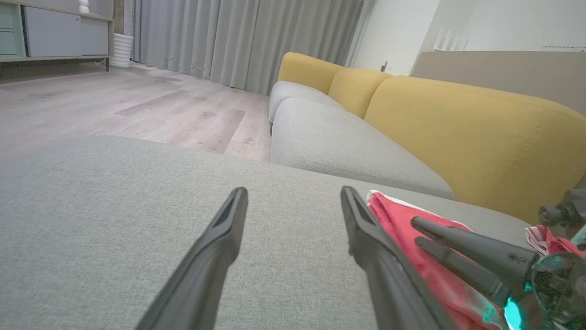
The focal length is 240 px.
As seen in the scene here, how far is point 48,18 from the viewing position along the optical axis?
1.562 meters

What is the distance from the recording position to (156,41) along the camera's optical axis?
10.472 ft

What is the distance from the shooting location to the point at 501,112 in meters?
0.720

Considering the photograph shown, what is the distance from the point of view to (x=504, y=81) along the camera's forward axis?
1045 millimetres

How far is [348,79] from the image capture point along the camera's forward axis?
216.3 cm

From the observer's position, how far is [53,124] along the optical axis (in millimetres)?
1111

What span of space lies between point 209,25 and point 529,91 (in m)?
3.443

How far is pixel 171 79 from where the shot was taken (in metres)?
2.805

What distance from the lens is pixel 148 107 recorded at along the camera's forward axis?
1.707 meters

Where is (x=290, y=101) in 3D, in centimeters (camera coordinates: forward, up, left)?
(142.6, 37.5, 1.7)

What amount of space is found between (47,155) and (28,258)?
0.209 m

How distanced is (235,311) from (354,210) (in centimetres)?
14.4

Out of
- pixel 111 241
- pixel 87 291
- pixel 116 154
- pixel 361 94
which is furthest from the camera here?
pixel 361 94

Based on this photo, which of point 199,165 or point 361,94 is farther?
point 361,94

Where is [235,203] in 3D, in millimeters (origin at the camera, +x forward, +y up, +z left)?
(91, -15, 23)

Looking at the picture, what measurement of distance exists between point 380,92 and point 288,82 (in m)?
1.165

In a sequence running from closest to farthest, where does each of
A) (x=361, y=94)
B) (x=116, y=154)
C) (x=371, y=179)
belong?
(x=116, y=154), (x=371, y=179), (x=361, y=94)

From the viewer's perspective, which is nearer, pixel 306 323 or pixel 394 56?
pixel 306 323

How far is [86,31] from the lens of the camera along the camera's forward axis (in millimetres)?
1943

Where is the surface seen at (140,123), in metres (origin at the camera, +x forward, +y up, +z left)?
(1.396, 0.246, 0.907)

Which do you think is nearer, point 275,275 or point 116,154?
point 275,275

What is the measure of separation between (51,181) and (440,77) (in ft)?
5.875

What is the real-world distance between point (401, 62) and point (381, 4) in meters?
1.131
